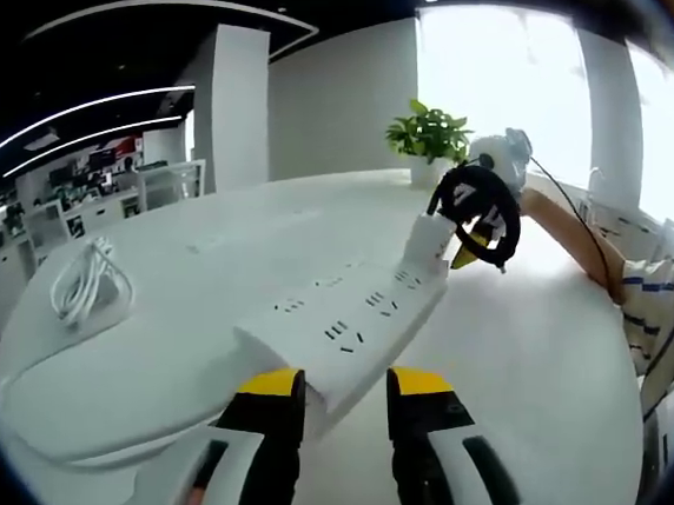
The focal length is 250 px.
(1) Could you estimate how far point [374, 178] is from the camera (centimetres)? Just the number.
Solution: 107.2
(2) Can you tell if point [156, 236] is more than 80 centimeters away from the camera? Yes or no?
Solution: no
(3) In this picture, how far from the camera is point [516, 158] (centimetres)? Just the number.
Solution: 23.7
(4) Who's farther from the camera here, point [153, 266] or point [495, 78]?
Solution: point [495, 78]
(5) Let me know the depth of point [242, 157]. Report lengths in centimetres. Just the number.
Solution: 239.1
